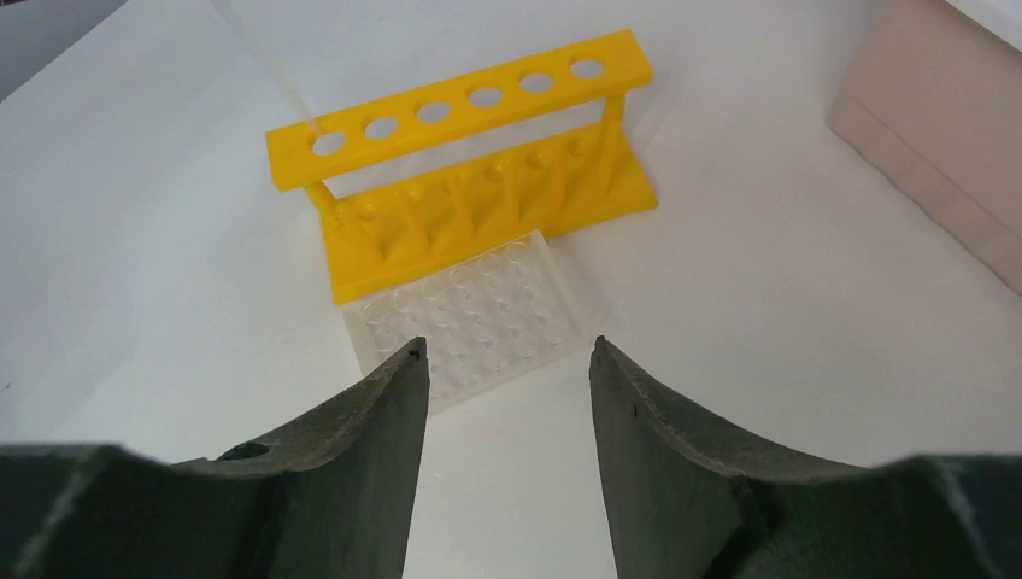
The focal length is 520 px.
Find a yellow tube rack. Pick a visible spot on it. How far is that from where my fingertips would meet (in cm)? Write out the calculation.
Where the fingertips would meet: pixel (509, 348), depth ≈ 14.9 cm
Yellow tube rack: pixel (562, 181), depth ≈ 36.0 cm
Forward = object depth − fingertip depth = 36.0 − 14.9 = 21.1 cm
Right of the fingertips ≈ 3.4 cm
Down from the fingertips ≈ -9.2 cm
Straight-line distance = √(forward² + right² + down²) = √(21.1² + 3.4² + (-9.2)²) = 23.3 cm
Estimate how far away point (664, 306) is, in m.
0.340
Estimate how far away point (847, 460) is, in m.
0.295
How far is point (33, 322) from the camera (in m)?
0.365
